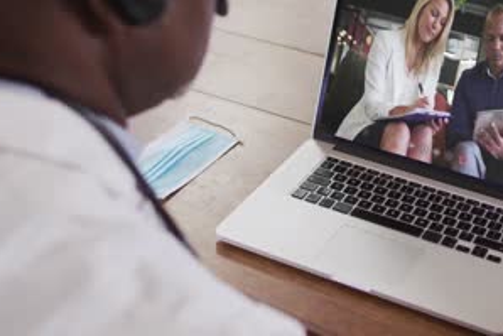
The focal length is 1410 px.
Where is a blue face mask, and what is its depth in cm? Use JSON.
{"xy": [181, 156], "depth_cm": 184.8}
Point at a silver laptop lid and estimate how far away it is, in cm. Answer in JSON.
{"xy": [459, 80], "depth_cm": 178.9}
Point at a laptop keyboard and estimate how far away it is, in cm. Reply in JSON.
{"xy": [412, 208], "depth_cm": 175.2}
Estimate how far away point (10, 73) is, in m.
1.283
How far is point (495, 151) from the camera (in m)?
1.775
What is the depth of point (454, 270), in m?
1.656
